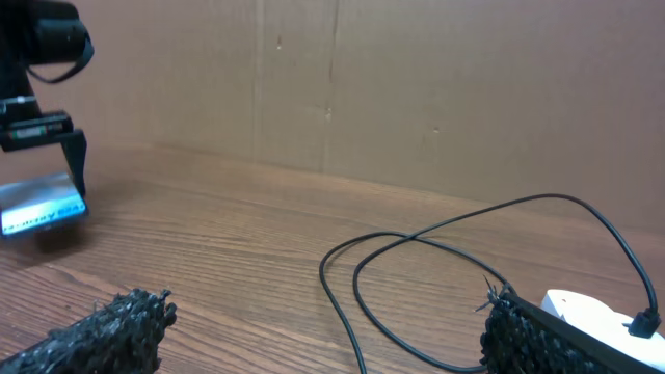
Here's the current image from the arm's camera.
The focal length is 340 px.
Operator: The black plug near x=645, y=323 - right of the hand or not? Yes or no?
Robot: yes
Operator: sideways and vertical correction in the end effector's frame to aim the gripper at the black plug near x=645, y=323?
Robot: Go 24.9cm to the right and 13.8cm down.
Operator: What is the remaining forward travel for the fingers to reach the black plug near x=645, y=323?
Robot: About 12.5cm along the axis.
